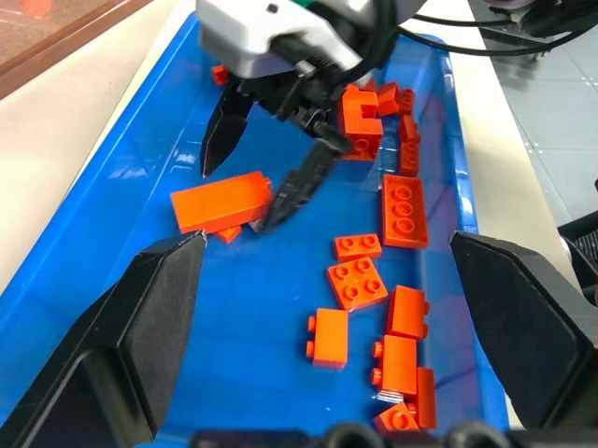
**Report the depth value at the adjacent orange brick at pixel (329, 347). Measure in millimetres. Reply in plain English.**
The distance between the lens and the adjacent orange brick at pixel (329, 347) is 200 mm.

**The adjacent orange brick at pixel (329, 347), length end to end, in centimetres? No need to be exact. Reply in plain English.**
The length of the adjacent orange brick at pixel (329, 347) is about 3 cm.

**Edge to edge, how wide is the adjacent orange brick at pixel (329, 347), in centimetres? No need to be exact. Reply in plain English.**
For the adjacent orange brick at pixel (329, 347), the width is 2 cm.

